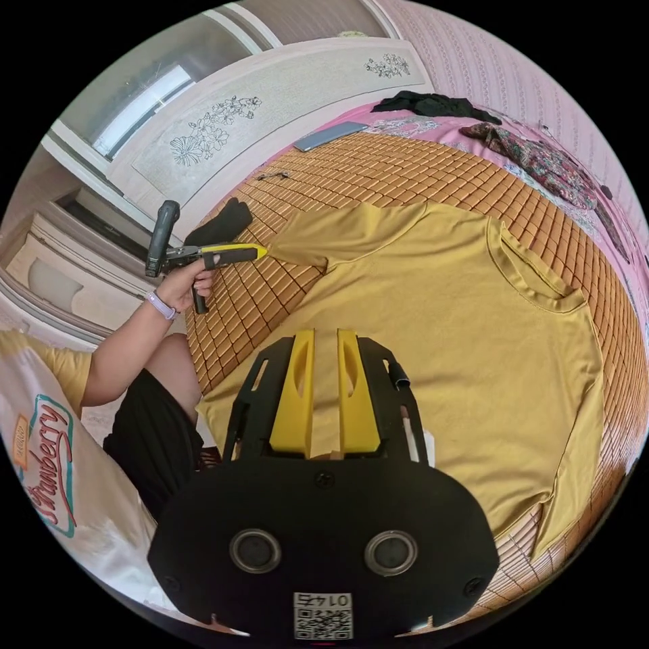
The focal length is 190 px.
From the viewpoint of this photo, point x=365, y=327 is 8.1 in away.
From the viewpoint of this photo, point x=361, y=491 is 1.6 in away.
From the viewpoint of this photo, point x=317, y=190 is 13.0 in away.
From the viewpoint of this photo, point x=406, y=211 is 9.2 in away.
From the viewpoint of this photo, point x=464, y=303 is 6.7 in away.
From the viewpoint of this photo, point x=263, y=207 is 15.1 in away.
